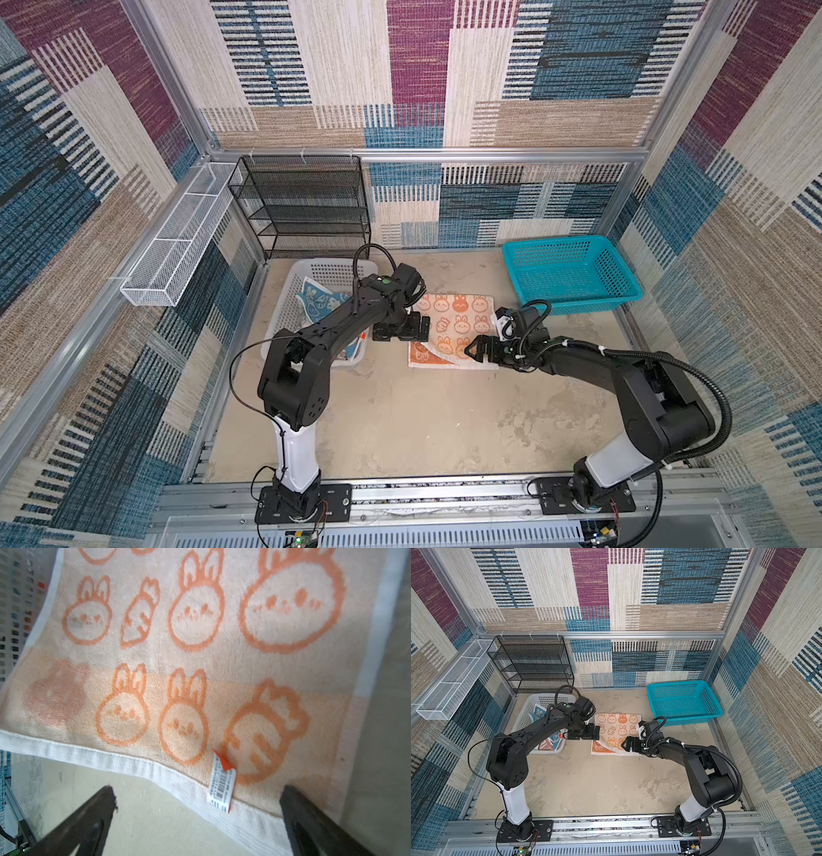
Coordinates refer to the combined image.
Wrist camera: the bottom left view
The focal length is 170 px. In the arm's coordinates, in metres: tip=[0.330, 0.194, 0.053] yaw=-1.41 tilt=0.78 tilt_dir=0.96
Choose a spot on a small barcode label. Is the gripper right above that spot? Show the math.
Small barcode label: pixel (221, 787)
Going straight down, the gripper lands at: (220, 780)
Error right in the picture ≈ 0.000 m
Error up in the picture ≈ -0.005 m
Picture right, in the arm's axes = (cos(yaw), sin(yaw)) = (cos(-1.41), sin(-1.41)) = (0.160, -0.987)
Picture up, in the arm's axes = (-sin(yaw), cos(yaw)) = (0.987, 0.160)
Move = error right × picture right + error up × picture up = 0.000 × (0.160, -0.987) + (-0.005) × (0.987, 0.160) = (-0.005, -0.001) m
Target = tip + move = (0.330, 0.194) + (-0.005, -0.001) = (0.325, 0.193) m
Length of the move = √((-0.005)² + (-0.001)²) = 0.005 m
Lined up (within 0.02 m)? 0.005 < 0.02, so yes
